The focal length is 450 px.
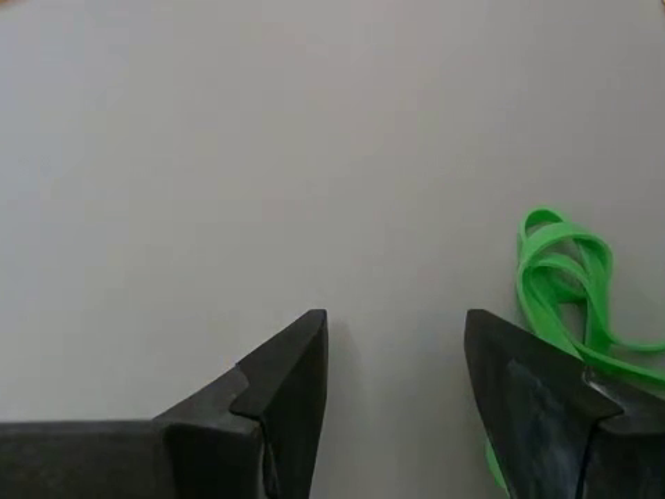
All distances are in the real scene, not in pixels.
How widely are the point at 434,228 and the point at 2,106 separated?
154 mm

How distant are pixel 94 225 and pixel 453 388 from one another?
115mm

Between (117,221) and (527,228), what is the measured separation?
0.122 m

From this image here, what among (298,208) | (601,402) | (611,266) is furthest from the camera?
(298,208)

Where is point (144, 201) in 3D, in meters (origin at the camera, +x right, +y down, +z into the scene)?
(-0.058, -0.015, 0.142)

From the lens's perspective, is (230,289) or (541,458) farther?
(230,289)

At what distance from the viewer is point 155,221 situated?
0.139m

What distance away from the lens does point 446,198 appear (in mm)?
134

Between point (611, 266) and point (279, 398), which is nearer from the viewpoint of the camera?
point (279, 398)

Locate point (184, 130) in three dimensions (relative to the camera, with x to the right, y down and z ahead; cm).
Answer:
(-4.8, -3.9, 15.0)

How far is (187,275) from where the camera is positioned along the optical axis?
0.131 m

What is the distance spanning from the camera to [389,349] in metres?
0.119

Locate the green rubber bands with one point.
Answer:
[599, 322]

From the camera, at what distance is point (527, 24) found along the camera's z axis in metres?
0.156

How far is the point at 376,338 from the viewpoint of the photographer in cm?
12.0

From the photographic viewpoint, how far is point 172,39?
0.546ft

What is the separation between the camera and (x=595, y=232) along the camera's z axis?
0.413 ft

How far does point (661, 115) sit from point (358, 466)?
0.142 meters
